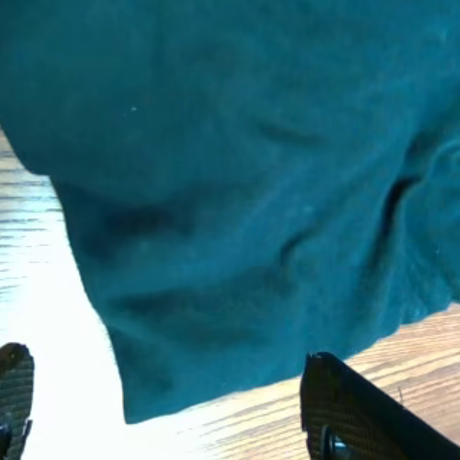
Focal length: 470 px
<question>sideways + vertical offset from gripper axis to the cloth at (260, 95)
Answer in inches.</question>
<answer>1.2 inches to the right; 1.4 inches up</answer>
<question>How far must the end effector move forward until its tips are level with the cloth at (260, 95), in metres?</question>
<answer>0.086 metres</answer>
